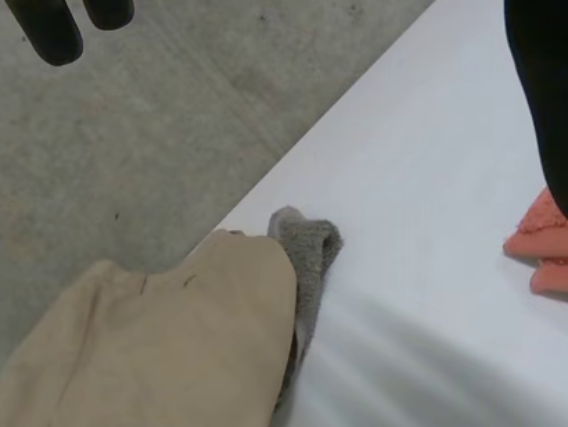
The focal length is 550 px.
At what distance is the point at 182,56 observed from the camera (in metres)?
0.663

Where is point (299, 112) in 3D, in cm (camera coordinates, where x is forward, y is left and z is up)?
(73.4, -2.2, 13.7)

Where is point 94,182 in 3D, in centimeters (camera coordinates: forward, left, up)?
(64.8, 22.7, 3.8)

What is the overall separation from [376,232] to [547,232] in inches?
6.39

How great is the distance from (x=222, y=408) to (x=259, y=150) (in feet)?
1.460

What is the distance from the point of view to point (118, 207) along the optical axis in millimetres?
663

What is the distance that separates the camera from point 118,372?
0.355m

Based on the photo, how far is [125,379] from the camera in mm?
351

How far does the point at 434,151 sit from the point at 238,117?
0.317 metres

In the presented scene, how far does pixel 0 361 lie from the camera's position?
64.0 cm

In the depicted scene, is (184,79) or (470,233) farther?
(184,79)

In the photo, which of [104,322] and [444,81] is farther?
[444,81]

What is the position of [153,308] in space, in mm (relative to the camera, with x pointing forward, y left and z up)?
(412, 99, -71)

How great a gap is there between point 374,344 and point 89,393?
185mm

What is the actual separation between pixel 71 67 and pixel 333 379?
1.561 feet

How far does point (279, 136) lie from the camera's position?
72.8 cm

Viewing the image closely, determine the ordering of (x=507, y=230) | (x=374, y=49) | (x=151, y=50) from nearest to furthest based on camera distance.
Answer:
(x=507, y=230) → (x=151, y=50) → (x=374, y=49)

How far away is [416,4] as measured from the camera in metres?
0.775

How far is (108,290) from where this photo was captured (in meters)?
0.550

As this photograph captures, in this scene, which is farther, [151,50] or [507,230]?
[151,50]

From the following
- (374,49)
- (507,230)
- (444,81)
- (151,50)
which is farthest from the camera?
(374,49)

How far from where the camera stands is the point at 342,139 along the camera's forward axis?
0.624 metres

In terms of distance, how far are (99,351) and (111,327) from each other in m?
0.038
